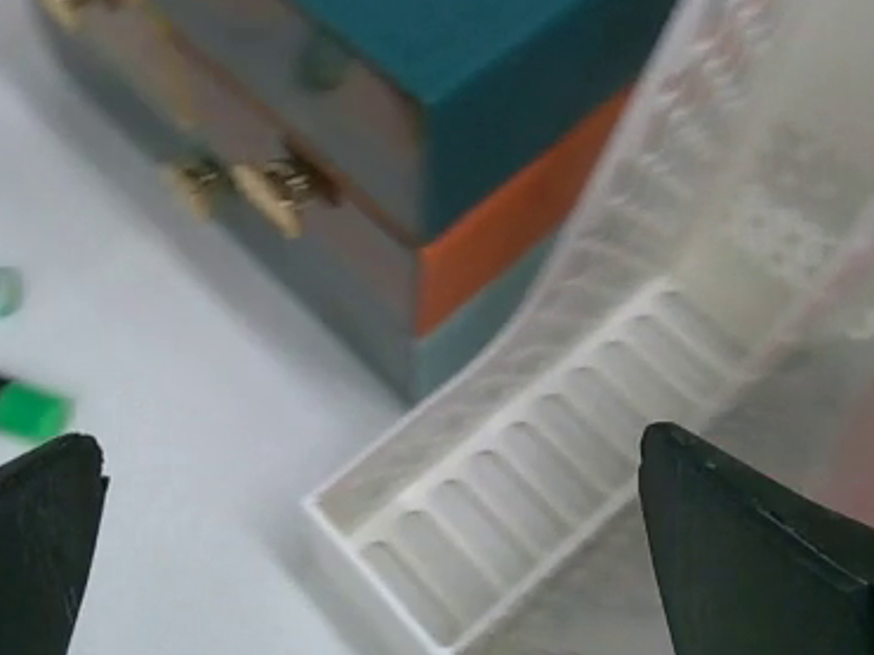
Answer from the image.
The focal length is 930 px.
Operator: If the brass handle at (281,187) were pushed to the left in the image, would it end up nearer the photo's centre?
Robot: no
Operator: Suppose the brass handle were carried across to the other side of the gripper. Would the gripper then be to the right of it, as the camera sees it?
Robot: no
